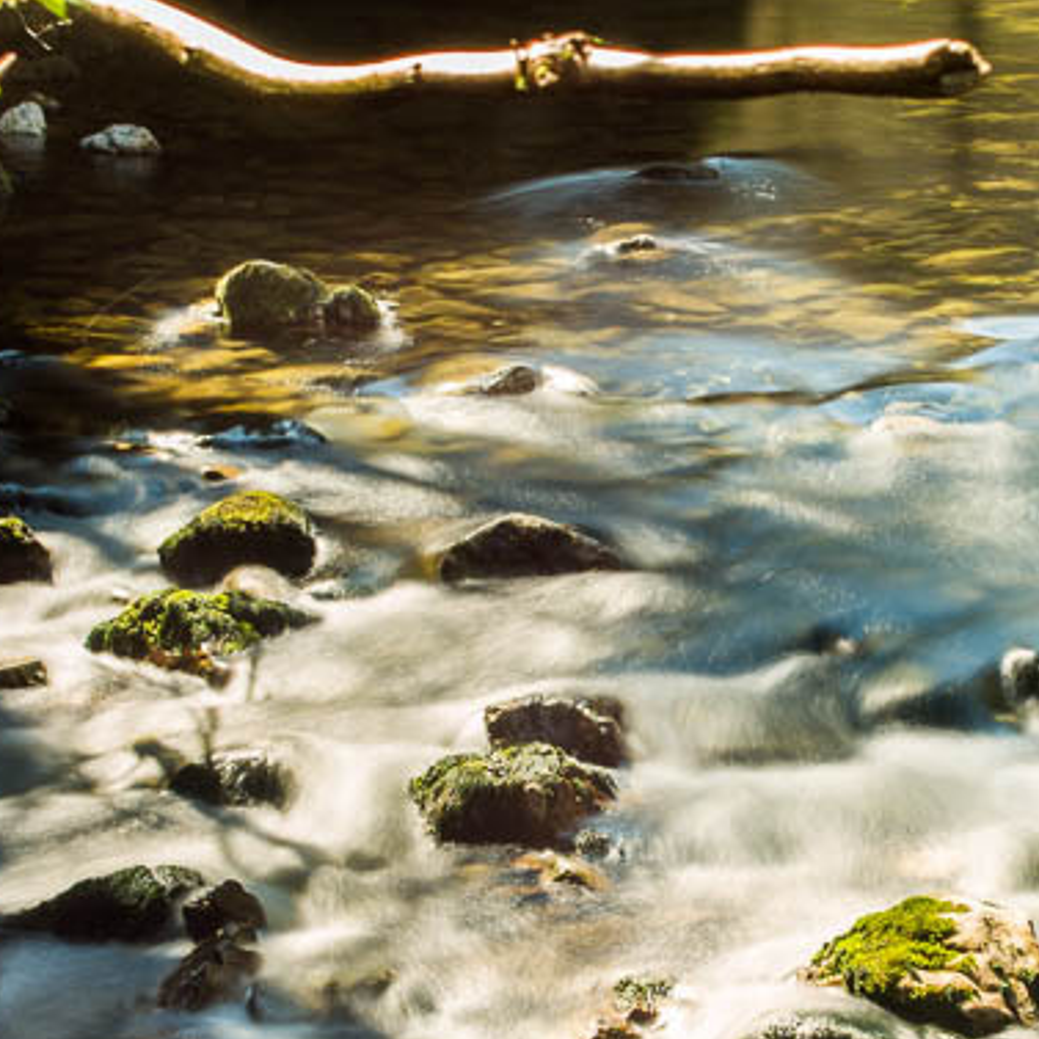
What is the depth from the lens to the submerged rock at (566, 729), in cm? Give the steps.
Edge pixels: (483, 712), (628, 739)
Actual size across the line of sight ≈ 36.6 cm
Size in pixels = √((628 − 483)² + (739 − 712)²) = 147 px
Focal length ≈ 3470 px
Distance = focal length × actual size ÷ size in pixels = 3470 × 36.6 ÷ 147 = 864.0 cm
